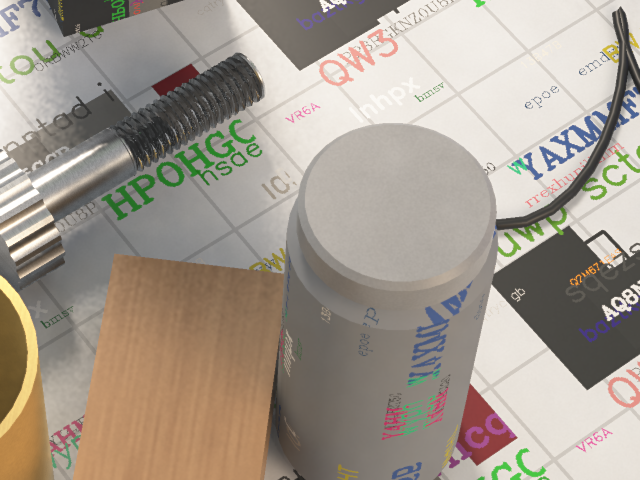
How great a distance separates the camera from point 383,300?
0.643 metres

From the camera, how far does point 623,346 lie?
0.795 metres

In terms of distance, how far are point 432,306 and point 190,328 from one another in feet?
0.395

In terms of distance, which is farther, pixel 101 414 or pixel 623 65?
pixel 623 65

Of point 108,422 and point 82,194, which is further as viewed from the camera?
point 82,194

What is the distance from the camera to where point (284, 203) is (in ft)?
2.688

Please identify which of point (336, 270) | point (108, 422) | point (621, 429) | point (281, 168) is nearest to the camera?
point (336, 270)

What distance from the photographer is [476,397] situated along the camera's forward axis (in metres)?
0.781

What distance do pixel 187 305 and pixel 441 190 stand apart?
130mm

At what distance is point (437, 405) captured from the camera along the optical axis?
0.704 metres

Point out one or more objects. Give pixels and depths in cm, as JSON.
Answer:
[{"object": "jar", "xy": [383, 304], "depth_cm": 64.5}]

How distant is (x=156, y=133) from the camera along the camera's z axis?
2.608 feet

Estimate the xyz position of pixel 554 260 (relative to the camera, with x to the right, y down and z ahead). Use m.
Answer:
(0.084, 0.007, 0.812)

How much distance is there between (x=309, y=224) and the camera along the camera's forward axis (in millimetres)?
646

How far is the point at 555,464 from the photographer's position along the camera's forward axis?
30.29 inches

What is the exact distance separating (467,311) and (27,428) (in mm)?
134

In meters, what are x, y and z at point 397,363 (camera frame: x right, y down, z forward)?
(0.023, 0.037, 0.669)

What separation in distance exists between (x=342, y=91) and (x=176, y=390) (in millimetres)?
164
